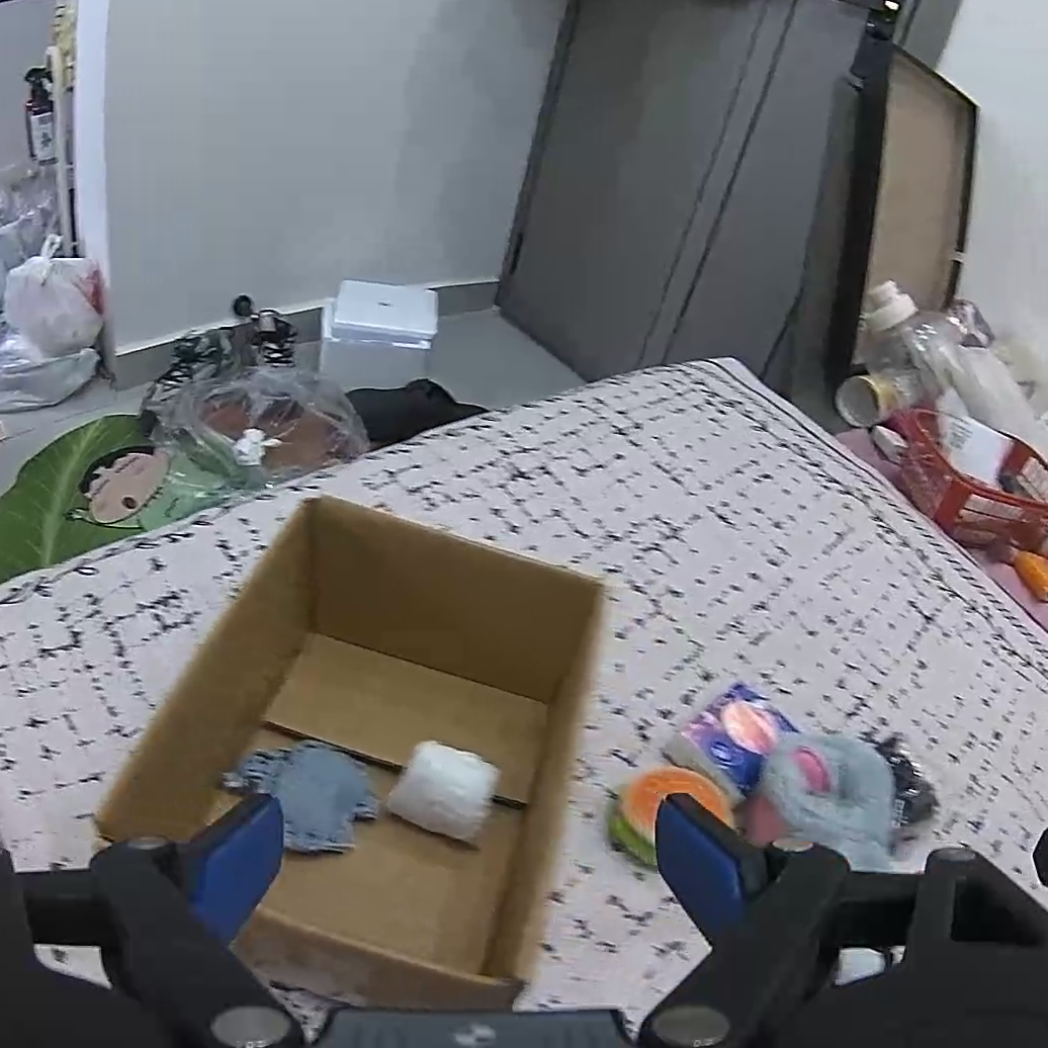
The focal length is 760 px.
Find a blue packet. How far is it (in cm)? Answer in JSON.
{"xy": [736, 736], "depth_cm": 38.9}
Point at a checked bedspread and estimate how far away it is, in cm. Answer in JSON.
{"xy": [731, 519], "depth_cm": 53.9}
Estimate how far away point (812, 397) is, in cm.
77.8
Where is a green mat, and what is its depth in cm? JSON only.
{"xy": [75, 489], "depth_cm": 106.1}
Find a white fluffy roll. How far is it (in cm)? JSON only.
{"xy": [444, 789], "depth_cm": 32.6}
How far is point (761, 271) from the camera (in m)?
1.134
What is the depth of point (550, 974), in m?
0.308
